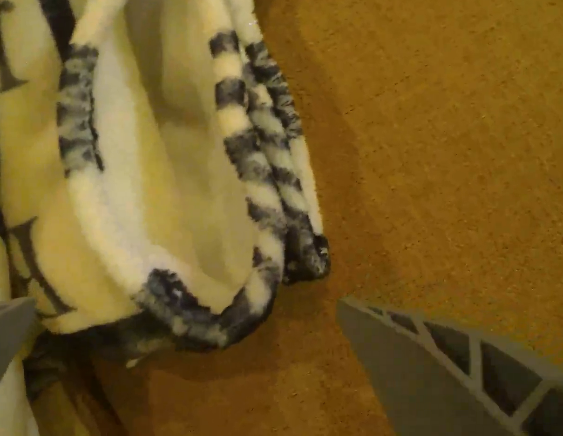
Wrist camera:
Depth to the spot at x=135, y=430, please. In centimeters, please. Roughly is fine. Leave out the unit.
25
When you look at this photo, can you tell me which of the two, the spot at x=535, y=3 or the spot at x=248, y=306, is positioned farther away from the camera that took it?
spot at x=535, y=3
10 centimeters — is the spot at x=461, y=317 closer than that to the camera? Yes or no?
No.
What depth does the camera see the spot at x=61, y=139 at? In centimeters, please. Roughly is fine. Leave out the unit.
14
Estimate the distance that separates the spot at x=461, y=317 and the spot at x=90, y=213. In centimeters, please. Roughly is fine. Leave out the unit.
17
